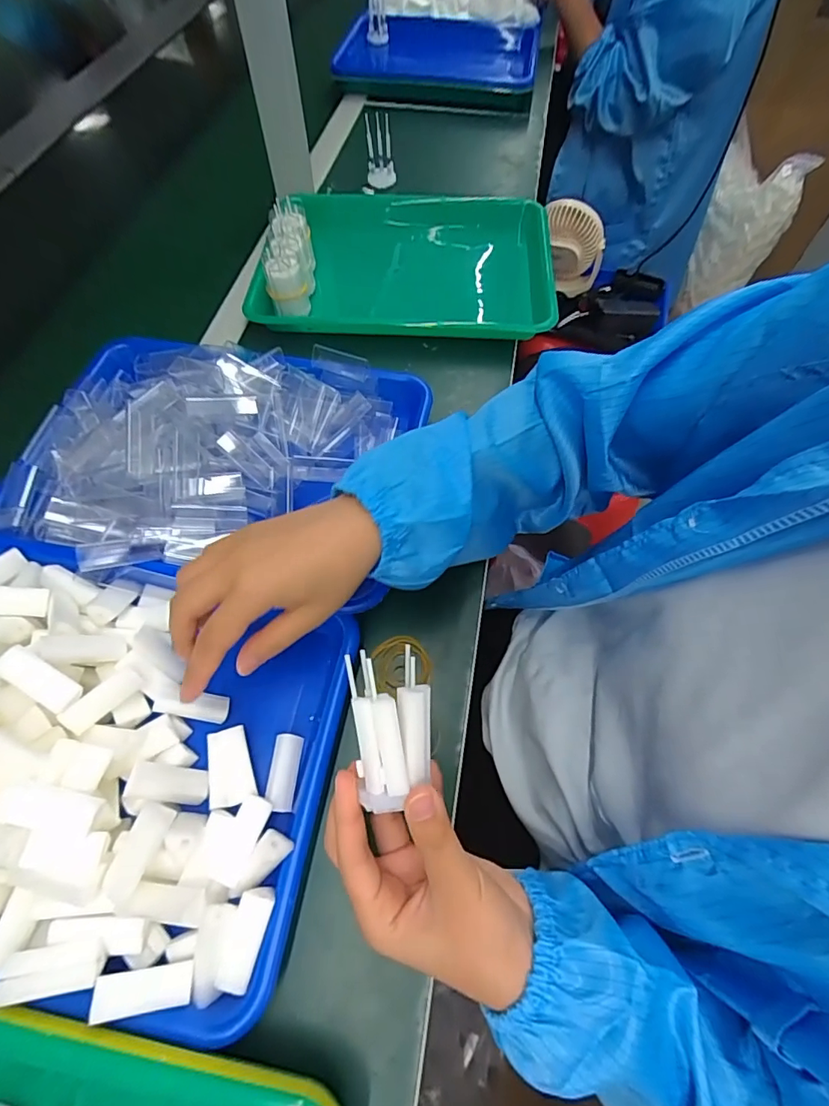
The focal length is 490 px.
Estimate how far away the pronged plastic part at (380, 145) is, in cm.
66.1
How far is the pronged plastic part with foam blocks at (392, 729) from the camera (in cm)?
24.6
